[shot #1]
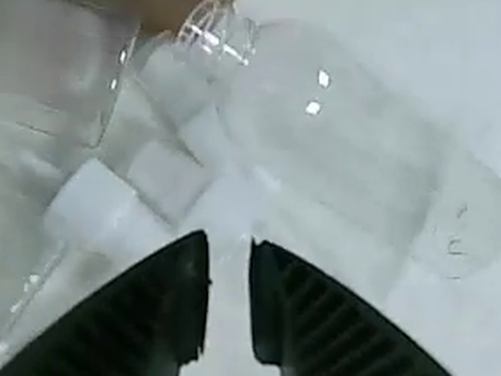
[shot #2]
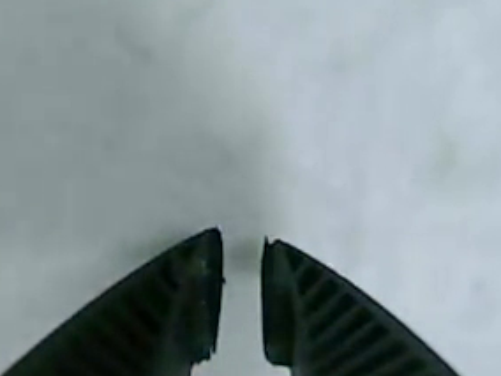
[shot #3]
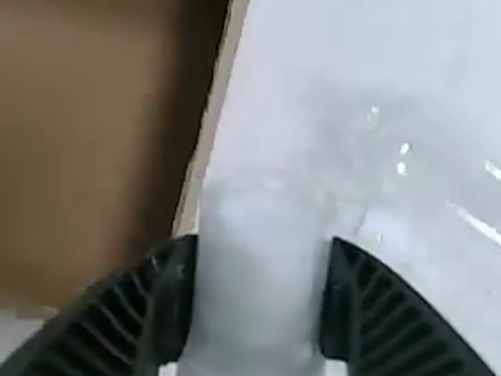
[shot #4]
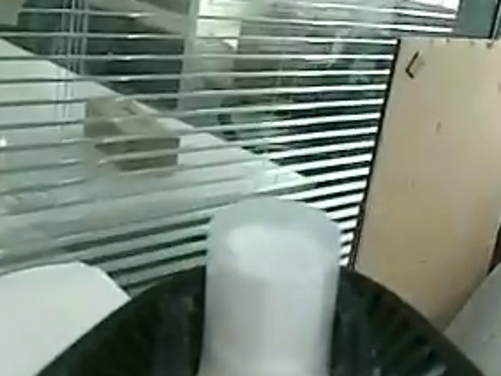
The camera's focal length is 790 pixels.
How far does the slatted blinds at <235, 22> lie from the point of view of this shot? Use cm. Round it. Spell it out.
Ninety-one centimetres.
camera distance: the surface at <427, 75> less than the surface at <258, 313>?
No.
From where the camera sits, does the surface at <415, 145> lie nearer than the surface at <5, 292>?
No.
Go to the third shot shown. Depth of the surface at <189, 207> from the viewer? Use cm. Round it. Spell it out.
Thirty centimetres.
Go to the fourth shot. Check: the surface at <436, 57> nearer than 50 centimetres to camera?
No.
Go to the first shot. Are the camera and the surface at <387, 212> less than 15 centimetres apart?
No.
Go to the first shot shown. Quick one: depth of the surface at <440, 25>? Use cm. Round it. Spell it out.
Twenty-nine centimetres.
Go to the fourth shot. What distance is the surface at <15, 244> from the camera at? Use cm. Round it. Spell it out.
Eighty-one centimetres.
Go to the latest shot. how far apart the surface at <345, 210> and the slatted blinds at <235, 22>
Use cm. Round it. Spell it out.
Thirty-nine centimetres.
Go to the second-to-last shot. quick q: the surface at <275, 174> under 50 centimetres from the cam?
Yes.
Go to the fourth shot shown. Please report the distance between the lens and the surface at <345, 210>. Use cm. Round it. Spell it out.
One hundred eighteen centimetres.
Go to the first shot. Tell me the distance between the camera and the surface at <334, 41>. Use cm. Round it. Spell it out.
Twenty-eight centimetres.
